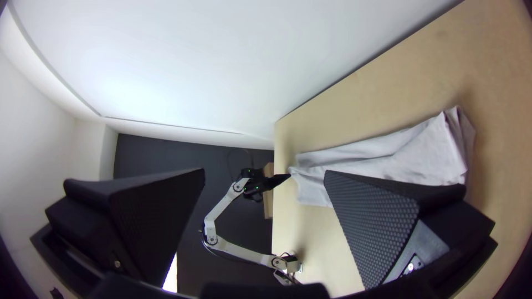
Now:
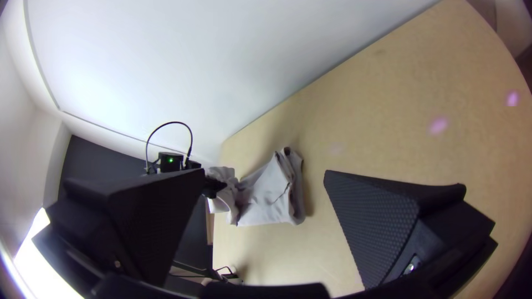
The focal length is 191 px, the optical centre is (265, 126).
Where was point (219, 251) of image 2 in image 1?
[279, 235]
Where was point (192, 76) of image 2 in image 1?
[236, 67]
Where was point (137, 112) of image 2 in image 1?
[183, 106]
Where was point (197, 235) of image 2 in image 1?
[253, 210]
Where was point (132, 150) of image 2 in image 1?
[186, 137]
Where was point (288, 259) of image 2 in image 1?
[346, 247]
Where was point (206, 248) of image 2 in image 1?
[266, 223]
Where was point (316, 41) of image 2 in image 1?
[369, 18]
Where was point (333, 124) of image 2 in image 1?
[395, 113]
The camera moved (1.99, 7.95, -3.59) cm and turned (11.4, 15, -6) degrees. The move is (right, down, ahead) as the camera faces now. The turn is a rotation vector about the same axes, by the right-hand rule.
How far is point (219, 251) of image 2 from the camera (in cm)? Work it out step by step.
In image 1: (279, 235)
Lens distortion: too large to triangulate
Estimated depth: about 72.6 cm
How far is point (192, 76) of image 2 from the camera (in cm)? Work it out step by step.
In image 1: (236, 67)
Lens distortion: too large to triangulate
Estimated depth: about 58.5 cm
